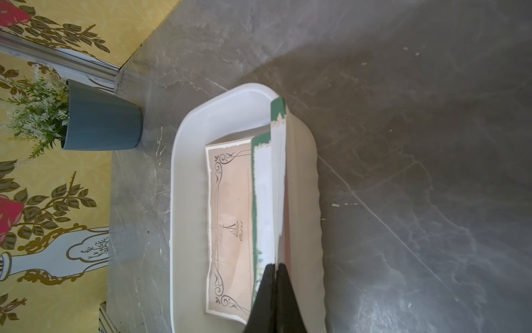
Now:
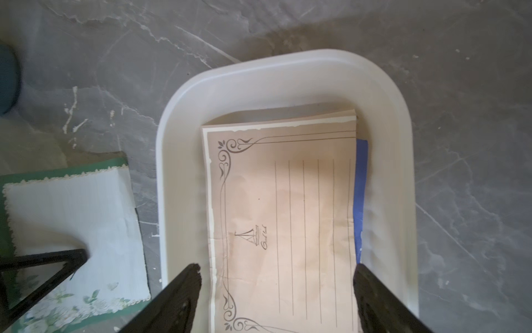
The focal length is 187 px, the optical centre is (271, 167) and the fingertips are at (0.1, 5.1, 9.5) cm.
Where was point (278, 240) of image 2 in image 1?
[249, 234]
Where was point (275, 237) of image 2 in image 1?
[247, 231]
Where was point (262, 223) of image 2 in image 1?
[240, 219]
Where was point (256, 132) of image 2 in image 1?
[236, 147]
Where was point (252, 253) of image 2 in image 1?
[233, 243]
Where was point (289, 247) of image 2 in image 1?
[255, 240]
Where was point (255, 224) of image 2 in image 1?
[236, 220]
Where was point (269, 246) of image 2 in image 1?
[243, 238]
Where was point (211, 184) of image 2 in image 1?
[210, 187]
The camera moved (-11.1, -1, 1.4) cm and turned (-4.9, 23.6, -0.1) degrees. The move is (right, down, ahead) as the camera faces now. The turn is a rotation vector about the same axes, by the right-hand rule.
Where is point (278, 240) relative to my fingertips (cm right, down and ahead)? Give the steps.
Match in image 1: (249, 234)
Lens distortion: small
Without the rotation = (249, 234) rotated by (4.9, -23.6, 0.1) degrees = (164, 225)
Parallax in x = 164 - 278 = -114 px
Pixels from centre = 164 - 271 = -107 px
Depth = (focal length * move right - pixels from centre * move ahead) / parallax = (187 * (-11.1) - (-107) * 1.4) / (-114) = (-2075.7 - (-149.8)) / (-114) = -1925.9 / (-114) = 16.9 cm
Right of the camera: about 0.6 cm
Down from the camera: about 6.1 cm
Offset = (right, down, depth) - fingertips = (0.6, 6.1, 16.9) - (0.1, 5.1, 9.5) = (0.5, 1.0, 7.4) cm
If I closed now, would that point be between the fingertips? no
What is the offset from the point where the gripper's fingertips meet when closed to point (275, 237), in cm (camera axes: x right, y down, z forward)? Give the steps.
Match in image 1: (247, 231)
Lens distortion: small
Without the rotation = (247, 231) rotated by (4.9, -23.6, 0.1) degrees = (161, 222)
Parallax in x = 161 - 275 = -114 px
Pixels from centre = 161 - 271 = -110 px
Depth = (focal length * move right - pixels from centre * move ahead) / parallax = (187 * (-11.1) - (-110) * 1.4) / (-114) = (-2075.7 - (-154)) / (-114) = -1921.7 / (-114) = 16.9 cm
Right of the camera: about 0.4 cm
Down from the camera: about 5.9 cm
Offset = (right, down, depth) - fingertips = (0.4, 5.9, 16.9) - (0.1, 5.1, 9.5) = (0.3, 0.8, 7.4) cm
If I closed now, would that point be between the fingertips? no
